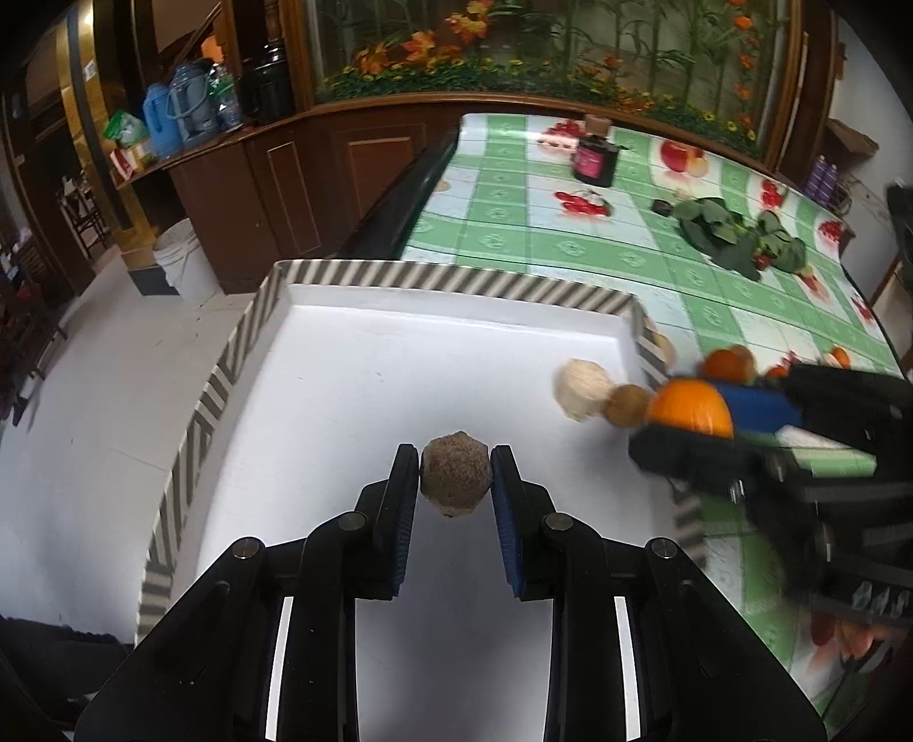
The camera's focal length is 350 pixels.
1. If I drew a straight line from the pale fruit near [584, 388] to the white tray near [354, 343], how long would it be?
12.9 cm.
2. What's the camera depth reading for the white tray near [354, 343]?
19.9 cm.
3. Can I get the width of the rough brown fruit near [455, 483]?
2.3 cm.
